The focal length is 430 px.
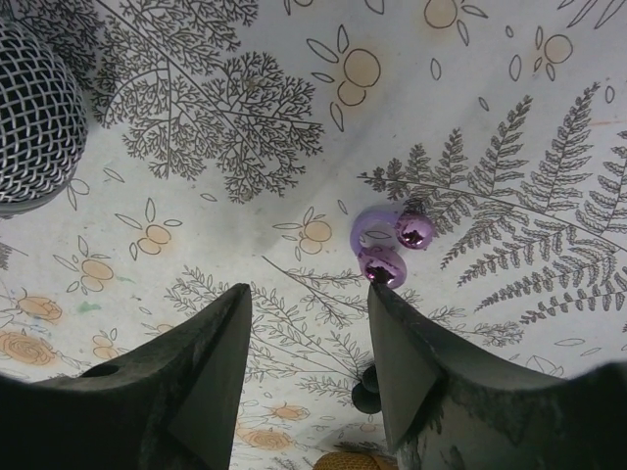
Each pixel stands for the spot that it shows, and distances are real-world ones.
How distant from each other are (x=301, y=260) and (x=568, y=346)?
0.427ft

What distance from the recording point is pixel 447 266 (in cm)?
16.4

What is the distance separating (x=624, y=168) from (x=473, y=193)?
0.047 m

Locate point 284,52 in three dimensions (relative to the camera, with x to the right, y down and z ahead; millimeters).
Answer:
(-8, -50, 117)

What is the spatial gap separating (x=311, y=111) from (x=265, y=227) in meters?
0.048

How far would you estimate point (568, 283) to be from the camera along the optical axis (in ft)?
0.549

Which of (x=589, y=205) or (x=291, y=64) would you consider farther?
(x=589, y=205)

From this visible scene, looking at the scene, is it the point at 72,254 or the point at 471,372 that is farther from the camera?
the point at 72,254

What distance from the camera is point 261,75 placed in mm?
122

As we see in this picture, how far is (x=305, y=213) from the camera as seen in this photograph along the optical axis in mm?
152

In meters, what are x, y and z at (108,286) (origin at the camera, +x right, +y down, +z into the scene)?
(-0.088, 0.022, 0.181)

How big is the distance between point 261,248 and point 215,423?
0.258 ft

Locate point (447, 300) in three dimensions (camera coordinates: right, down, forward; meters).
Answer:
(0.056, 0.027, 0.176)

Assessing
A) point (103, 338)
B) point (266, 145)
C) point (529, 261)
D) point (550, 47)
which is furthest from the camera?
point (103, 338)

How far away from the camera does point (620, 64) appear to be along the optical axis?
11.5cm

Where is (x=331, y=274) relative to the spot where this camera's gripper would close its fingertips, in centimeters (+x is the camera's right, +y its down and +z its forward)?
(0.9, -0.4, 2.1)

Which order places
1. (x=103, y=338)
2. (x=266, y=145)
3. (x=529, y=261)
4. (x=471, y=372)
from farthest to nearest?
(x=103, y=338)
(x=529, y=261)
(x=266, y=145)
(x=471, y=372)

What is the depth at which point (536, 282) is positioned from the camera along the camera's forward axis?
16.8 cm

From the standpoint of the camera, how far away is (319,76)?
0.121m

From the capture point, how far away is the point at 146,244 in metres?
0.164

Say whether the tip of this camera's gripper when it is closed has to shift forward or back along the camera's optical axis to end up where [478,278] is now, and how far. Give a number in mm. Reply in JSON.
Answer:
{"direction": "forward", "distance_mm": 19}

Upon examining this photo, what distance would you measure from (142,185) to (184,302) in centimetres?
6.0

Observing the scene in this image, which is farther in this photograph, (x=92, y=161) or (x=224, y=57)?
(x=92, y=161)

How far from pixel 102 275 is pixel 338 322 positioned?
0.103 m

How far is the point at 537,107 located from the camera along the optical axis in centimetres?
12.4

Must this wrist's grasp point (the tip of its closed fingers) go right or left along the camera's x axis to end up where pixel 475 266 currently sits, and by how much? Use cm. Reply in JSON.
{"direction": "right", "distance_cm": 6.4}

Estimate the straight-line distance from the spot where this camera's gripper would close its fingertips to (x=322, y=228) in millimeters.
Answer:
24
